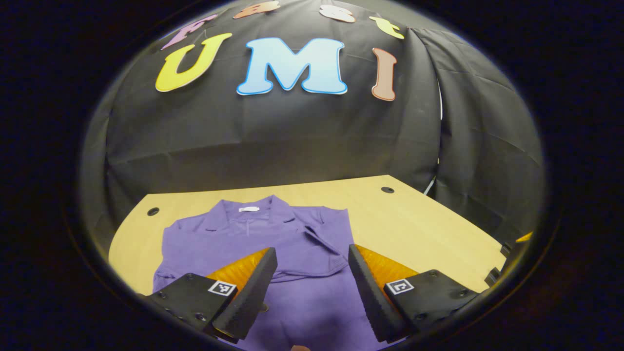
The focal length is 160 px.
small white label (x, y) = (248, 209)
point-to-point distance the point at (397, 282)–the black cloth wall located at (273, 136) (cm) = 56
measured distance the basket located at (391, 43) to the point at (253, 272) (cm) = no basket in view
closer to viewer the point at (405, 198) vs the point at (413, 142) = point at (405, 198)
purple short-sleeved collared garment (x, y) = (273, 243)
